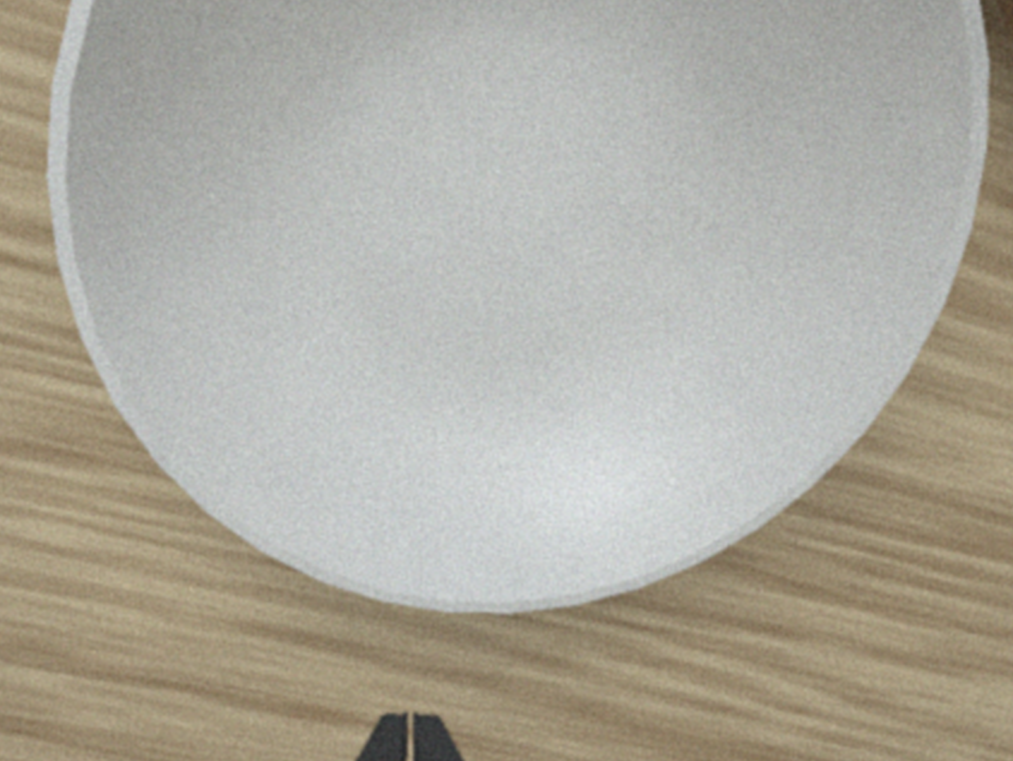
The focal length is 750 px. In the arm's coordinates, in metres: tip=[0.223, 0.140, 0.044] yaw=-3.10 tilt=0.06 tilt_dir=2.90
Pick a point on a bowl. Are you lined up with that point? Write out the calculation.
Bowl: pixel (510, 236)
Spot straight below the gripper: (400, 547)
Gap right in the image ≈ 0.026 m
Gap up in the image ≈ 0.067 m
Image right, in the arm's axes = (cos(yaw), sin(yaw)) = (cos(-3.10), sin(-3.10)) = (-0.999, -0.042)
Image up, in the arm's axes = (-sin(yaw), cos(yaw)) = (0.042, -0.999)
Move = gap right · image right + gap up · image up = 0.026 · (-0.999, -0.042) + 0.067 · (0.042, -0.999) = (-0.023, -0.068) m
New position = tip + move = (0.223, 0.140) + (-0.023, -0.068) = (0.200, 0.072) m
Distance to move = √((-0.023)² + (-0.068)²) = 0.072 m
Lined up (within 0.02 m)? 0.072 ≥ 0.02, so no
